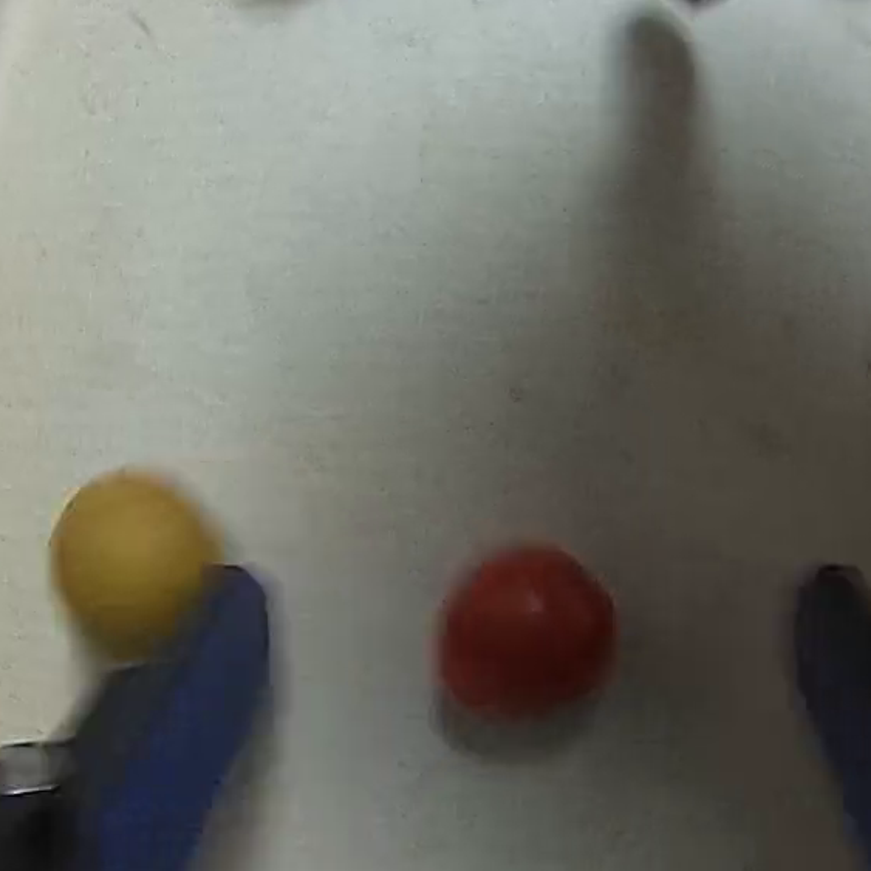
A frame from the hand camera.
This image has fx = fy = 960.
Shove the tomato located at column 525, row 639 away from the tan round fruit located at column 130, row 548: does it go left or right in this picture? Right
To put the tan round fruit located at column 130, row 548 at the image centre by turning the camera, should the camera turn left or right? Left
